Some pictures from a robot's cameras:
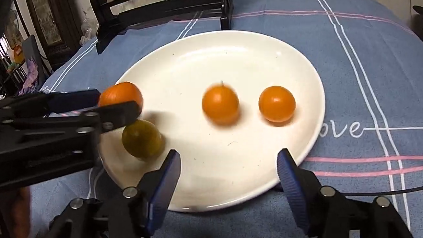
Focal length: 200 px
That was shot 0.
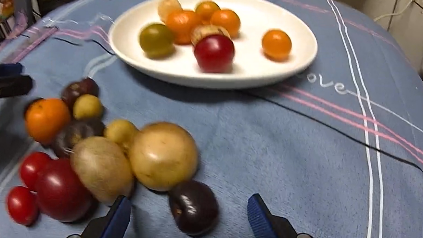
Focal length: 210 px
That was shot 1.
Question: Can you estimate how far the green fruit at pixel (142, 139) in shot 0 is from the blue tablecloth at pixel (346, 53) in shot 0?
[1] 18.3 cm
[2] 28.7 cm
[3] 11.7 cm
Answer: 2

